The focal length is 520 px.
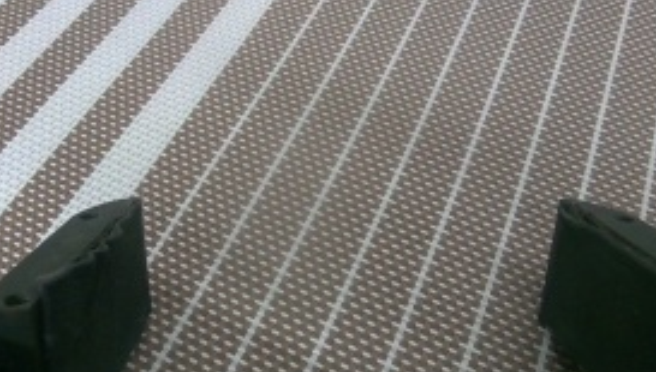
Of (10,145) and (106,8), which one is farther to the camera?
(106,8)

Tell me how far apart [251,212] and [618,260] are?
0.068m

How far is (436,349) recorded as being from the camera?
0.327ft

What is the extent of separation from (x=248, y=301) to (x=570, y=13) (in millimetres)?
119

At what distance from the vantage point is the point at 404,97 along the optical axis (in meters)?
0.130

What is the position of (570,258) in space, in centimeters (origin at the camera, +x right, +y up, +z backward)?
(3.7, -1.1, -8.2)

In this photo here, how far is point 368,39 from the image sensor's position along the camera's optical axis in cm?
13.9

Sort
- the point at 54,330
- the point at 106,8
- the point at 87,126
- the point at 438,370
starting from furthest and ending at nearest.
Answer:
the point at 106,8 > the point at 87,126 > the point at 438,370 > the point at 54,330

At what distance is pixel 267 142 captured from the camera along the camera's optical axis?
121 millimetres

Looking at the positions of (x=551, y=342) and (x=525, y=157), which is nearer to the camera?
(x=551, y=342)

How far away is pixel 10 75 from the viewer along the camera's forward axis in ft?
0.418

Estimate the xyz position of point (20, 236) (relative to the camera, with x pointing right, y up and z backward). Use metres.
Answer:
(-0.065, -0.011, -0.106)

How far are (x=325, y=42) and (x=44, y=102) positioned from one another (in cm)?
7.2

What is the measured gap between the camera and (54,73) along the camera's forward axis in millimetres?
128

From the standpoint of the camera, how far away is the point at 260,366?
0.096 m

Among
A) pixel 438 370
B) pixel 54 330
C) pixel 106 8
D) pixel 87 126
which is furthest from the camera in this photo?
pixel 106 8

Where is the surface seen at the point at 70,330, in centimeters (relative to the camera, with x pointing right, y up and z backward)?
(-3.2, -1.8, -6.3)

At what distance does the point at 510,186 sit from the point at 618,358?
5.2 centimetres

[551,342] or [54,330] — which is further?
[551,342]

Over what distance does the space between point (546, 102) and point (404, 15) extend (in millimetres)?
44

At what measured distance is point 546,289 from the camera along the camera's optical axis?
3.65 inches

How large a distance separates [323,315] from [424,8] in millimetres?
91

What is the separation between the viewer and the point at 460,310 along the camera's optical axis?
10.4cm
